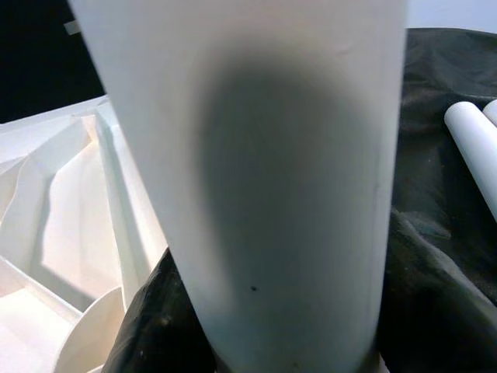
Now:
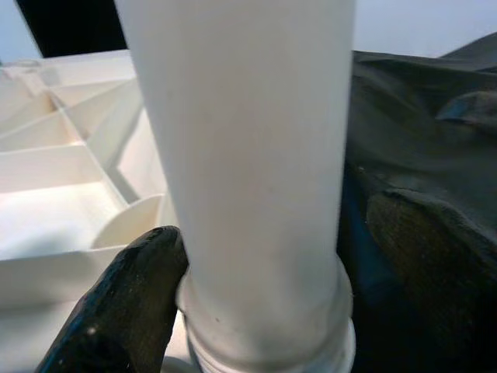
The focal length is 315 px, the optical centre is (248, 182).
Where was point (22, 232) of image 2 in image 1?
out of view
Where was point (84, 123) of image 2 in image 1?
out of view
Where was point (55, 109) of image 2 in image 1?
out of view
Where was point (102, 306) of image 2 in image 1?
on the gripper
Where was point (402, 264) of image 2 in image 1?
on the gripper
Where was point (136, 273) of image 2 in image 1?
on the gripper
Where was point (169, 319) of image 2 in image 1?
on the gripper
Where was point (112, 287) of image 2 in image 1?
on the gripper
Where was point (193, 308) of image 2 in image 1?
out of view
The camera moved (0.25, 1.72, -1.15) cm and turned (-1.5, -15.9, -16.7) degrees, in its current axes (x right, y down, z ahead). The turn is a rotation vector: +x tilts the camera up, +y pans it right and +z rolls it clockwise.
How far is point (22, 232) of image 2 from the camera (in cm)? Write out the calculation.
Match in image 1: out of view, so can't triangulate
Depth by eye ≈ 19.1 cm
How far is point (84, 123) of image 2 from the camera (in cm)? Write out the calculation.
Match in image 1: out of view, so can't triangulate
Depth by eye ≈ 32.5 cm
